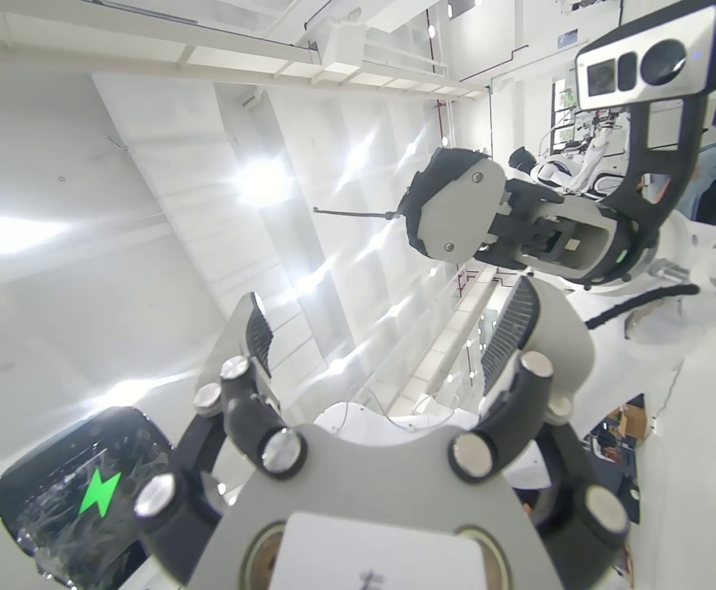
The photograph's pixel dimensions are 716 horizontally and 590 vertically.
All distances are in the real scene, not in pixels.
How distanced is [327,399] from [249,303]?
475.8 cm

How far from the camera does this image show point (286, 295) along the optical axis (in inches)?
134.28

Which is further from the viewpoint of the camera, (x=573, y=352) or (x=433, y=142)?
(x=433, y=142)

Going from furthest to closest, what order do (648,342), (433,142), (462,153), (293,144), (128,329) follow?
(433,142) > (293,144) > (128,329) > (648,342) > (462,153)

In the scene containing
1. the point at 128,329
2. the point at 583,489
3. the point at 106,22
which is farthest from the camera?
the point at 128,329

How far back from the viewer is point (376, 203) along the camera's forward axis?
4.949 m

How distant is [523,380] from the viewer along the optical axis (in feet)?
0.242

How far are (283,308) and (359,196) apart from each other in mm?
2395

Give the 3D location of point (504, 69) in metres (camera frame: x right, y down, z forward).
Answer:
(2.671, -4.431, 5.338)

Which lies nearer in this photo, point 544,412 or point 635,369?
point 544,412

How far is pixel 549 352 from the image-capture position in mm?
81

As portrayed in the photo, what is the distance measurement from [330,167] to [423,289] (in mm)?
3629

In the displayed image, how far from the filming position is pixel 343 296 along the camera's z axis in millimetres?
4268

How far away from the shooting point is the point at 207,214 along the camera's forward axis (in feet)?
8.469

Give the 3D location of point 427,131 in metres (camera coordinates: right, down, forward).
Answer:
(1.185, -3.597, 6.189)

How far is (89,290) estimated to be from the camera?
2.106 meters

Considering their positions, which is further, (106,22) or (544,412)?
(106,22)

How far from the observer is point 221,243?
8.859ft

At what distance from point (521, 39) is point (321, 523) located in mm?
7423

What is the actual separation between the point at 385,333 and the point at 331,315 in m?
1.495

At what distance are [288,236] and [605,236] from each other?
3.888 meters

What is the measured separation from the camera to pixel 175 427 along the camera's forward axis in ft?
8.576

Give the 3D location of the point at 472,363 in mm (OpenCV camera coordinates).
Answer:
(2595, 2458, 6938)
